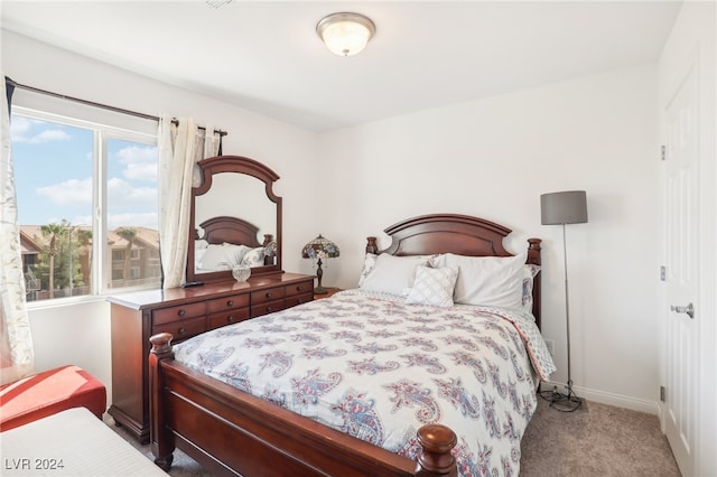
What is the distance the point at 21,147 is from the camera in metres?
2.22

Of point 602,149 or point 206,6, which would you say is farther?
point 602,149

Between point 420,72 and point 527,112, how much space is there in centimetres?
104

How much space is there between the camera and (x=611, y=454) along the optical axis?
2.07 meters

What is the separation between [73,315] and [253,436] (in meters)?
1.82

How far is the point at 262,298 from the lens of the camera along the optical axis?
9.70ft

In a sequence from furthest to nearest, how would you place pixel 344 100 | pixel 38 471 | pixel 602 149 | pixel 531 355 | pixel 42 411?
1. pixel 344 100
2. pixel 602 149
3. pixel 531 355
4. pixel 42 411
5. pixel 38 471

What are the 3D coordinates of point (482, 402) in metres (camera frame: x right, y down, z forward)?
(0.50, 0.67, 1.42)

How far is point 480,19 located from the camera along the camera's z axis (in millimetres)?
2014

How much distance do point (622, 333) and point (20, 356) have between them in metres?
4.03

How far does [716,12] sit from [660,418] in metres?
2.45

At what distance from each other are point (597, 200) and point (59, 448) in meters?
3.42

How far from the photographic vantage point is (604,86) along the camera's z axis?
269 centimetres

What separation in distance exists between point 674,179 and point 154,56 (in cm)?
347

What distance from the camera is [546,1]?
1.87 meters

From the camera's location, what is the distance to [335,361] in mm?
1544

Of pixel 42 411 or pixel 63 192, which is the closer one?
pixel 42 411

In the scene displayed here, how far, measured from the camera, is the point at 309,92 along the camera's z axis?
3.07 m

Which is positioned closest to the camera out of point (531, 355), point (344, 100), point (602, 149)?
point (531, 355)

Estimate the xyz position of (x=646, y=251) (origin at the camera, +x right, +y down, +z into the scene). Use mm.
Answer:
(2123, 95, 2561)

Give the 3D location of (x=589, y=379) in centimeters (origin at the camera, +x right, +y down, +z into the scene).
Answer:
(184, 112, 276)

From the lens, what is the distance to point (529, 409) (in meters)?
2.01

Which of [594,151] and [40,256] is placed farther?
[594,151]
